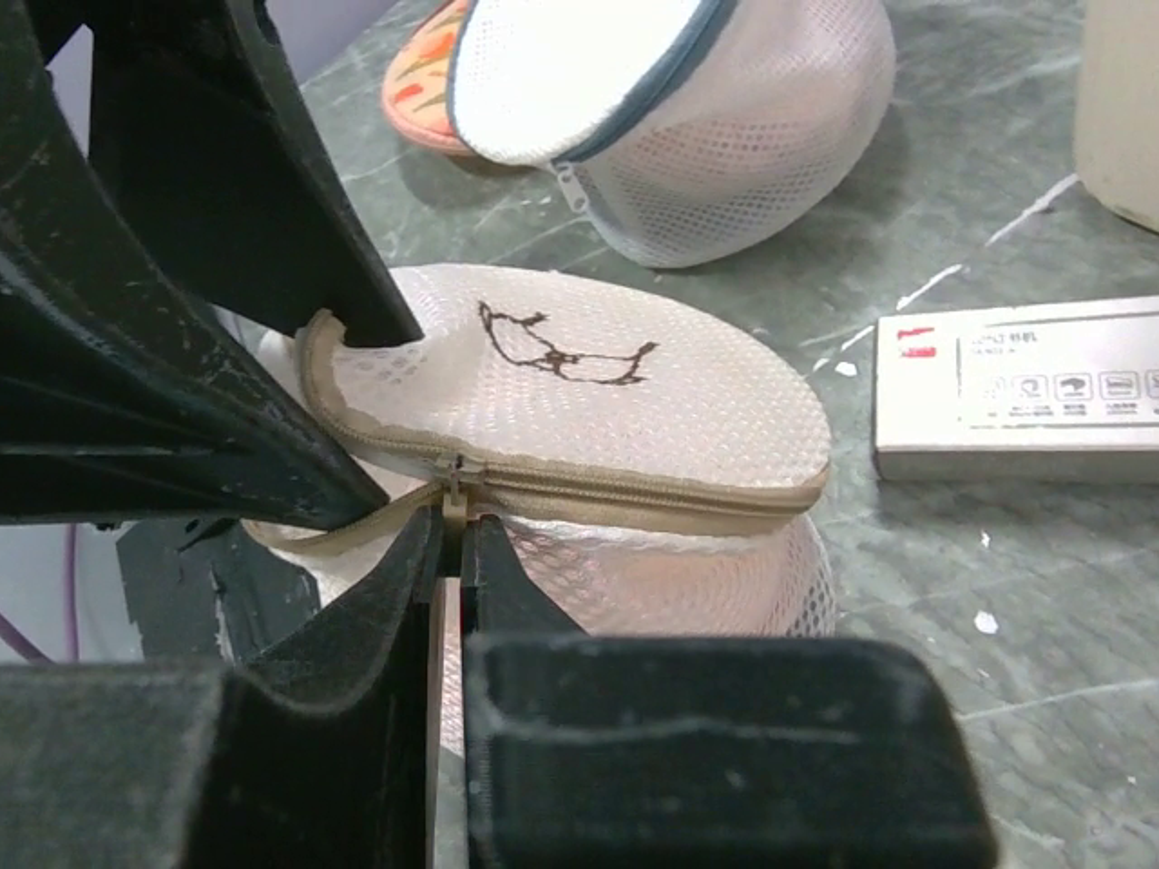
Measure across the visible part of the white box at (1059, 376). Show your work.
True size ≈ 5.8 cm
Edges: (1059, 305), (1059, 477)
Size in pixels = 477 - 305 = 172 px
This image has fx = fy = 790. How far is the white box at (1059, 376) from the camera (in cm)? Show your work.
Distance = focal length × true size / size in pixels = 790 × 5.8 / 172 = 26.6 cm
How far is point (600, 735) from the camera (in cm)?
3.2
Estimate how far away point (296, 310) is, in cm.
17.3
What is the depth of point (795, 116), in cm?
30.2
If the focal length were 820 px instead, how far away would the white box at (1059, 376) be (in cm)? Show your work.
Distance = focal length × true size / size in pixels = 820 × 5.8 / 172 = 27.7 cm
